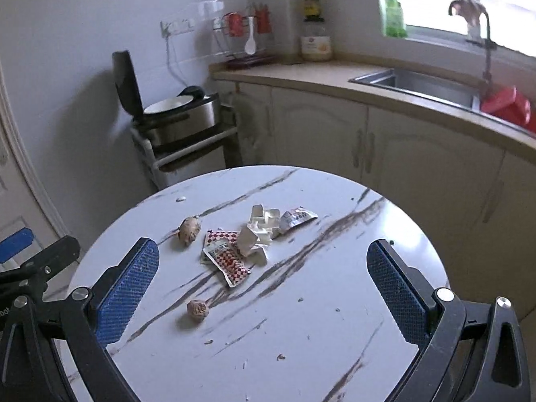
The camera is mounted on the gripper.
* **the small red-and-white wrapper at [224, 255] width estimate (inches):** 1.5
* **the small red-and-white wrapper at [224, 255] depth (from camera) (inches):** 13.4
